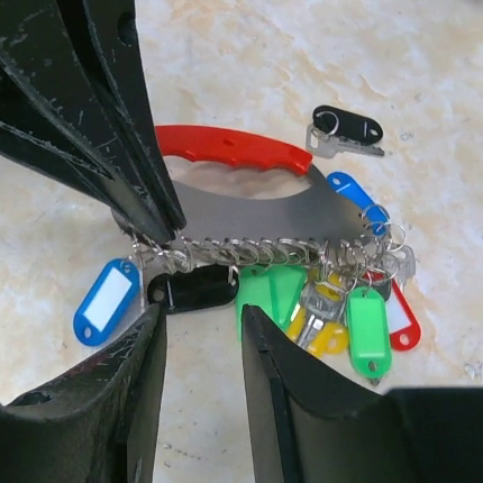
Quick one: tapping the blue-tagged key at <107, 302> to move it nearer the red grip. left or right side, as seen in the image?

left

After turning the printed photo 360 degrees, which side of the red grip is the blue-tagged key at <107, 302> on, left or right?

left

